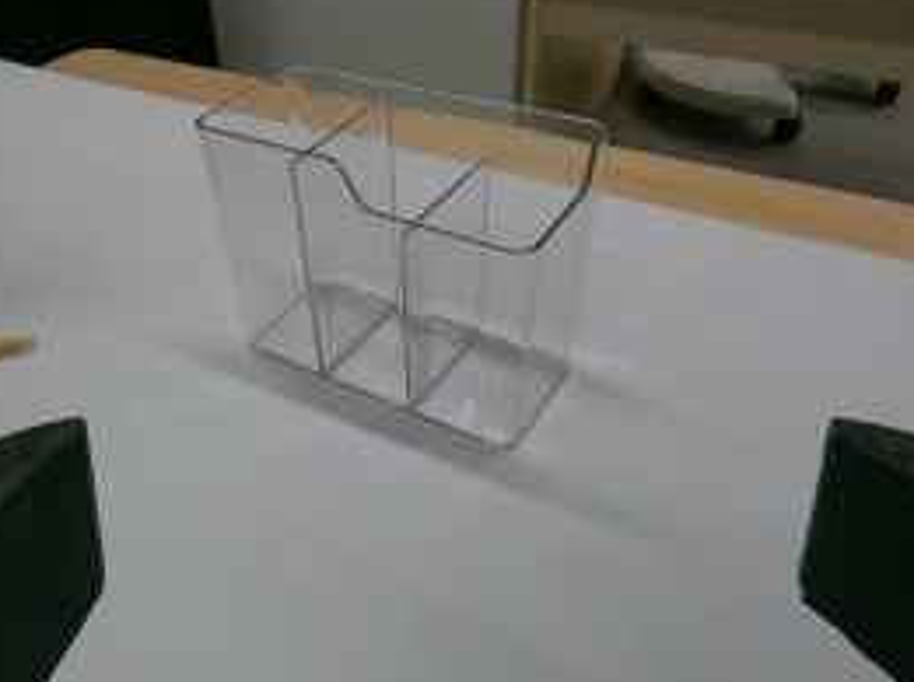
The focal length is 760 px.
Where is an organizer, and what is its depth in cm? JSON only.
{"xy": [404, 194], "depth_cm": 29.3}
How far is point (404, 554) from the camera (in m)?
0.246
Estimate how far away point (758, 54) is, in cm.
124.7
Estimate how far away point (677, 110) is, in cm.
182.5
